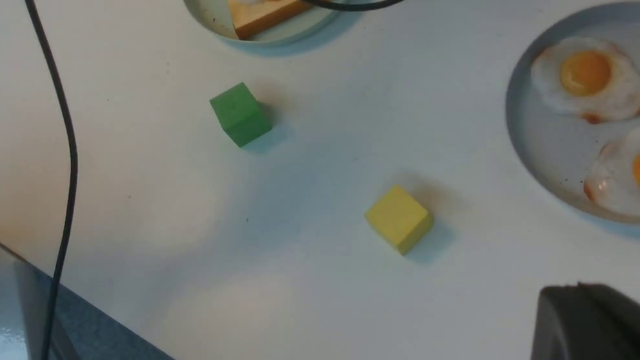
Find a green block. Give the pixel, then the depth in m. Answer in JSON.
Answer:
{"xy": [240, 113], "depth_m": 0.489}

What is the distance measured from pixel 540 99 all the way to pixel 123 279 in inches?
14.88

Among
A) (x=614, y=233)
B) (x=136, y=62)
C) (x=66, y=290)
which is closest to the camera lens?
(x=614, y=233)

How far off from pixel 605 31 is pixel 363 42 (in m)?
0.202

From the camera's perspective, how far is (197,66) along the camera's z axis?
0.573m

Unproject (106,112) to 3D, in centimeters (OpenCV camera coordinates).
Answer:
(-20.7, -6.5, 58.0)

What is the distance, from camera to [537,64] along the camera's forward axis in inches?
18.40

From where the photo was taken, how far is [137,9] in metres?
0.619

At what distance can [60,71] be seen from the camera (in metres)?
0.615

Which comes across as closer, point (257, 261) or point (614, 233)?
point (614, 233)

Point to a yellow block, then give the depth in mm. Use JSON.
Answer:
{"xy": [399, 217], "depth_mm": 428}

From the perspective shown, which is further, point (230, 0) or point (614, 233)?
point (230, 0)

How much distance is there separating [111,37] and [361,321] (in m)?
0.392

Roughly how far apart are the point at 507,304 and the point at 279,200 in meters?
0.202

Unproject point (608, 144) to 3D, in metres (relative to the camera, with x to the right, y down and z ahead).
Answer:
(0.217, -0.027, 0.436)

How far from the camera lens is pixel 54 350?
589 millimetres

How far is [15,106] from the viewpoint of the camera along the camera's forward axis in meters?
0.614

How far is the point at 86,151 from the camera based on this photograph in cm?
57.0

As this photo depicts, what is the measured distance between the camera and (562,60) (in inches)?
18.32
